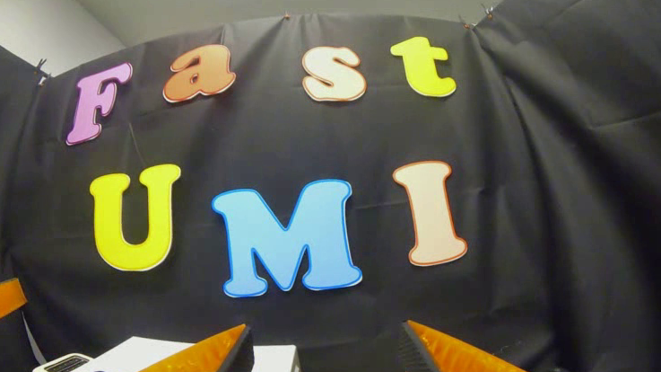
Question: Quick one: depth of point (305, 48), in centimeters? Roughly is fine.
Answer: 78 centimeters

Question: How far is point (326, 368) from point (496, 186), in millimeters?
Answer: 706 millimeters

